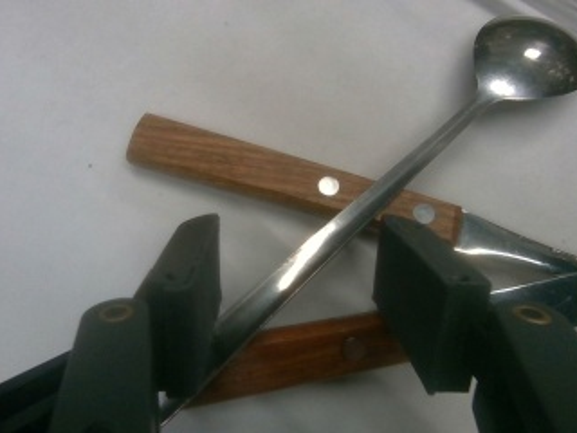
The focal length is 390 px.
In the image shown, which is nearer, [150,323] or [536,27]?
[150,323]

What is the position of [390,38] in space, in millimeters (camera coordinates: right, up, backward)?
(36, 64, -142)

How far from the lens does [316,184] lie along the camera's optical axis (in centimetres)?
11.2

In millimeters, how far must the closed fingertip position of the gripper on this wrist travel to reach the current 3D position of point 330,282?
17

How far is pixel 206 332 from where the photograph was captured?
76 mm

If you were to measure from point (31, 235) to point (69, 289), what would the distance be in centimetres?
2.2

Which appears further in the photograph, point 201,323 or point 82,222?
point 82,222

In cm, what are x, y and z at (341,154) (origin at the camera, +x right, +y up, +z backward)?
(1.7, 2.0, -12.8)

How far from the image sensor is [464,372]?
6.9 centimetres

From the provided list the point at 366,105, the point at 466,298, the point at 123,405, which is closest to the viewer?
the point at 123,405

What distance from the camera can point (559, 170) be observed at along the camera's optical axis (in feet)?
0.43

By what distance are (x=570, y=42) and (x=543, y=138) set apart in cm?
3.7

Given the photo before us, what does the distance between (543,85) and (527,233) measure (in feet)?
0.17

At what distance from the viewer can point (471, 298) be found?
6.6 cm

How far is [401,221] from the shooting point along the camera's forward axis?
89 millimetres

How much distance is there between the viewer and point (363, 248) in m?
0.12

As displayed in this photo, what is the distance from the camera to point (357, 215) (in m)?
0.11

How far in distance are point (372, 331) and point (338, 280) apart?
0.02 metres

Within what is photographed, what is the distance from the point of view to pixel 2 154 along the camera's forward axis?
121mm

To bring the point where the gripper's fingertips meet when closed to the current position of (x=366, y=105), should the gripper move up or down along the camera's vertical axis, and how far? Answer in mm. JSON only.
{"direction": "up", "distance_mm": 44}

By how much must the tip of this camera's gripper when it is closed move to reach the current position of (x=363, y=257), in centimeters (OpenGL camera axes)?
(2.1, -0.5, -0.5)

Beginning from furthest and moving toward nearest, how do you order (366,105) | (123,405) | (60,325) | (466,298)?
(366,105) → (60,325) → (466,298) → (123,405)

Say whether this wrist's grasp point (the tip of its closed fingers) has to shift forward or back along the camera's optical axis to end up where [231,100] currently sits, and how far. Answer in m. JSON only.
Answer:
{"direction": "forward", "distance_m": 0.019}

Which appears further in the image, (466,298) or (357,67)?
(357,67)

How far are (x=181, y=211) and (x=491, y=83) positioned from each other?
0.361ft

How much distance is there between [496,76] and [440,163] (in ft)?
0.12

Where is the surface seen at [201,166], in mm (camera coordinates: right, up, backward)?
(-26, 14, -113)
